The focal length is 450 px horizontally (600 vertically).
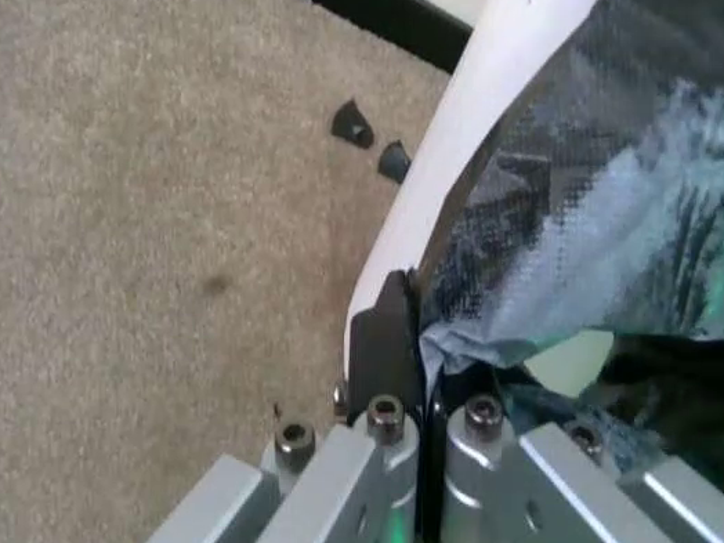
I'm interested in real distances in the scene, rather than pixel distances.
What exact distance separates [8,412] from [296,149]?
10.34 inches

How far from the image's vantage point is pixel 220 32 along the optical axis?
43.0cm

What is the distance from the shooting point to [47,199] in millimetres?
291

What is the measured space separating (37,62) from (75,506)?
0.248 metres

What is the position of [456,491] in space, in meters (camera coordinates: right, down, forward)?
(0.020, 0.034, 0.090)

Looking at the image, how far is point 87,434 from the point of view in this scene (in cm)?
24.0

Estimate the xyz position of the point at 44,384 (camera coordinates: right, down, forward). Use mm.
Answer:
(-173, 46, 241)

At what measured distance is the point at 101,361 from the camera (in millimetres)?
261

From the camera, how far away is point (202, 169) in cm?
35.9

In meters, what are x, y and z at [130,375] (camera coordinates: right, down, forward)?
(-0.138, 0.047, 0.265)

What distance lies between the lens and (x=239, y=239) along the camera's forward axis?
34.8cm

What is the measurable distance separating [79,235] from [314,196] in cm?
18.2

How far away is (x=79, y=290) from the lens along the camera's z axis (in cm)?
27.4

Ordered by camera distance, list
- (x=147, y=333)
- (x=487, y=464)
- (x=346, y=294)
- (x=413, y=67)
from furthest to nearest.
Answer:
(x=413, y=67), (x=346, y=294), (x=147, y=333), (x=487, y=464)

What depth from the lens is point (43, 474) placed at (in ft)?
0.733

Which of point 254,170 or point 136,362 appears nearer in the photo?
point 136,362

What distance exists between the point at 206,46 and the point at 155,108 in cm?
8.0

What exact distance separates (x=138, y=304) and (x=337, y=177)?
0.199 metres

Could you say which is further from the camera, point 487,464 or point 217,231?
point 217,231

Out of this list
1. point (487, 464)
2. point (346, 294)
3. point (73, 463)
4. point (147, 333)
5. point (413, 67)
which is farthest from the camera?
point (413, 67)

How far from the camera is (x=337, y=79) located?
48.2cm

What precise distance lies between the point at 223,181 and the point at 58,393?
0.554ft

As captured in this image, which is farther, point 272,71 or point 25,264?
point 272,71
